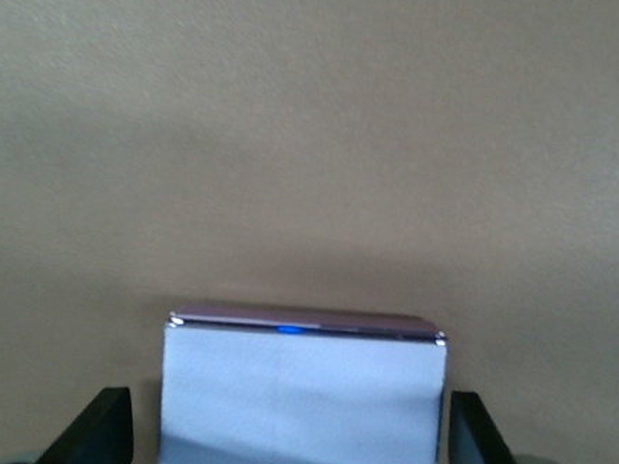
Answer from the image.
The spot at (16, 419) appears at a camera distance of 6.5 in.
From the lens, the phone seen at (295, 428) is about 5.7 in away.
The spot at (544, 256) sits 5.9 in from the camera.
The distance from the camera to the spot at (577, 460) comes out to 6.2 in.
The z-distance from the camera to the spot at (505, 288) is 6.0 in.
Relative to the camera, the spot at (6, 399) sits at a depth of 6.5 in.
